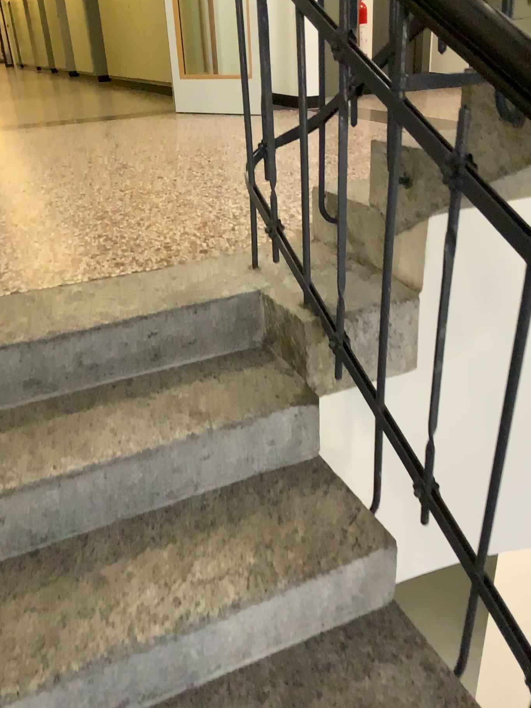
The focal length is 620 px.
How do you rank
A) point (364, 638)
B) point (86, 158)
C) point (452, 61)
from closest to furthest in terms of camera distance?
point (452, 61), point (364, 638), point (86, 158)

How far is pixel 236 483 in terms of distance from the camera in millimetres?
1329

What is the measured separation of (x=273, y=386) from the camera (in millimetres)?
1408

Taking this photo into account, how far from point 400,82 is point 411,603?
1526mm

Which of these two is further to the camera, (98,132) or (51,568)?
(98,132)

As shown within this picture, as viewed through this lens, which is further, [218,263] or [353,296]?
[218,263]

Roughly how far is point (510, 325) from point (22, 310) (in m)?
1.21

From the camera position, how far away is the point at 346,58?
1.00 metres

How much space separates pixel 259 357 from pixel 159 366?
0.24 meters

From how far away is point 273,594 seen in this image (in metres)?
1.09

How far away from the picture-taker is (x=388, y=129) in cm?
96

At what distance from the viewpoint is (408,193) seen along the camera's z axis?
140 cm

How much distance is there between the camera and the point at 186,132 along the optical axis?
13.6ft

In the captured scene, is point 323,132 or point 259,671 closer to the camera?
point 259,671

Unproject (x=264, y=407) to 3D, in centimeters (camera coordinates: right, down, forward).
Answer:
(0, 11, 134)

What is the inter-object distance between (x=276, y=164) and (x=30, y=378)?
4.00ft

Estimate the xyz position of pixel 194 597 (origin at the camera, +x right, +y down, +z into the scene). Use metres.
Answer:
(-0.12, 0.42, 1.07)

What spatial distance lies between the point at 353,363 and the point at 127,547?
1.81 ft

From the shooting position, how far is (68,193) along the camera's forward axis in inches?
105

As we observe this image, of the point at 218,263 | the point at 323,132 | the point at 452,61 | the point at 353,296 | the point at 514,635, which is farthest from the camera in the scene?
the point at 323,132

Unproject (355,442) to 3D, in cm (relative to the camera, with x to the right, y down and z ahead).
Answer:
(22, 22, 154)

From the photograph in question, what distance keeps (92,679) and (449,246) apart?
0.87m

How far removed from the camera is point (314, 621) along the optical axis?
1148mm
